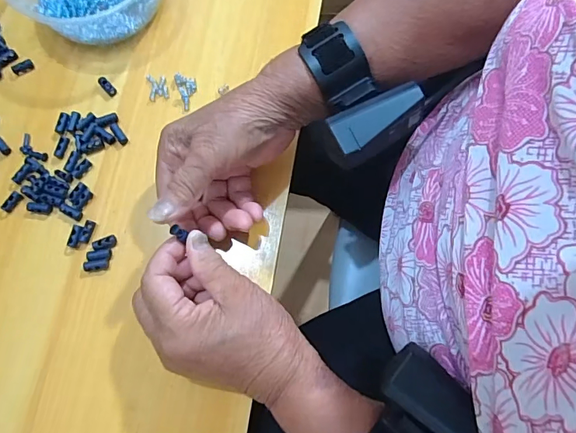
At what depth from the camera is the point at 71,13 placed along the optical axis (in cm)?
37.3

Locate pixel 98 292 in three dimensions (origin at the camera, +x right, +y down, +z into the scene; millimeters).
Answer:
(-151, 61, 327)

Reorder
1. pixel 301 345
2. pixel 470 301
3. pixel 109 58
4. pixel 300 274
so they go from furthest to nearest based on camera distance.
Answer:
pixel 300 274 → pixel 109 58 → pixel 301 345 → pixel 470 301

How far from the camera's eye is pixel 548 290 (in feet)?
0.571

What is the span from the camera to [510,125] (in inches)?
7.48

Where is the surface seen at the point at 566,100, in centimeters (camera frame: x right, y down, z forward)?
(11.1, -4.6, 16.9)

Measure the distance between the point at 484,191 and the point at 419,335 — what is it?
112 mm

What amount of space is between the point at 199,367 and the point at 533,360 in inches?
7.17

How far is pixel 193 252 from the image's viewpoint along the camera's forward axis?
284 mm

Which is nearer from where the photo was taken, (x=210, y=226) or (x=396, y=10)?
(x=396, y=10)

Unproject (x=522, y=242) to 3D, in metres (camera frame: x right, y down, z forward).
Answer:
(0.102, 0.011, 0.183)

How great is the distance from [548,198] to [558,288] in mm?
38

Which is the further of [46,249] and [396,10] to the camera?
[46,249]

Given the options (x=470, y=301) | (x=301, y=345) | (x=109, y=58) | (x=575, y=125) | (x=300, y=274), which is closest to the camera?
(x=575, y=125)

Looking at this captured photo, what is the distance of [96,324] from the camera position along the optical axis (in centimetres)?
32.1

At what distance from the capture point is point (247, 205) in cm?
31.8

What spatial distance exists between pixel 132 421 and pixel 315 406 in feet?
0.483

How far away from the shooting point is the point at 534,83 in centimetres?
18.4

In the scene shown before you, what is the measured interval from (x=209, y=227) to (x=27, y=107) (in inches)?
8.31

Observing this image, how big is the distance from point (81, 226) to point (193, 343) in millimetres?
157

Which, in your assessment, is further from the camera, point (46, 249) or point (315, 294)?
point (315, 294)

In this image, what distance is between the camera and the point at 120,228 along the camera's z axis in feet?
1.113

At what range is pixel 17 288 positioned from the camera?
1.082 ft
